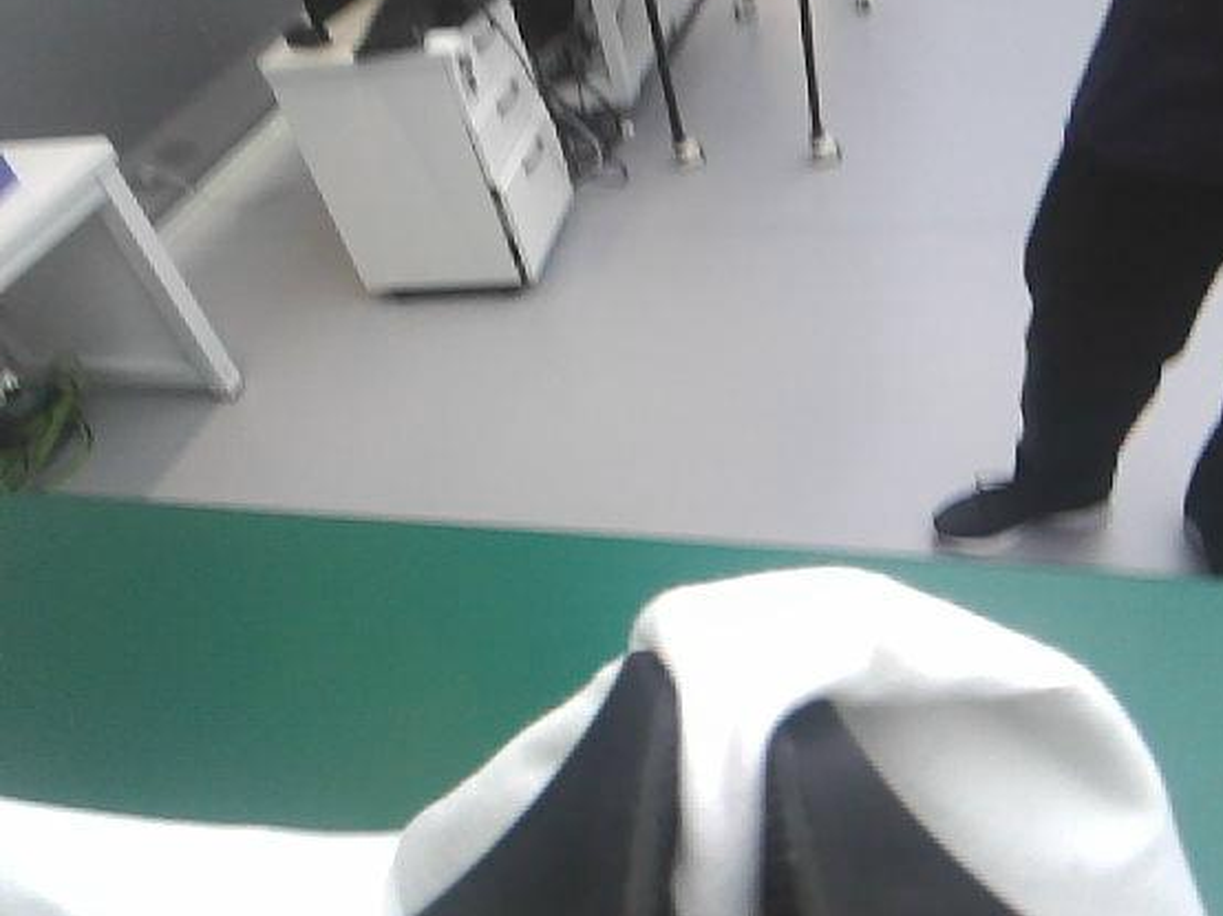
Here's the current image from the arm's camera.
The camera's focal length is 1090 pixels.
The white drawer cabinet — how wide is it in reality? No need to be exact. about 0.5m
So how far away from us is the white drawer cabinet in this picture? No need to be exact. about 2.2m
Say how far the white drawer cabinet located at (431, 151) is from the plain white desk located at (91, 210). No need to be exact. about 0.6m
